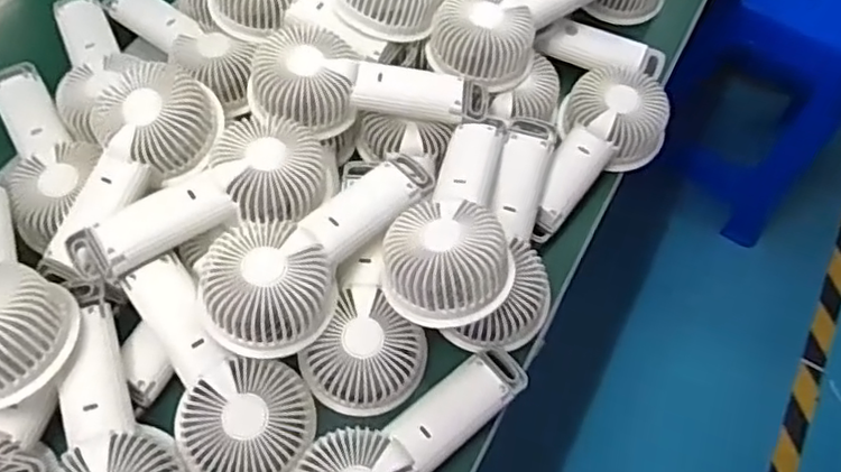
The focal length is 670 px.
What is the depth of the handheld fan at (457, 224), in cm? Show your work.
Opposite edges: (455, 128), (472, 324)
Real size ≈ 14.2 cm
Apparent size = √((472 − 455)² + (324 − 128)²) = 197 px
Depth = focal length × real size / apparent size = 670 × 14.2 / 197 = 48.3 cm
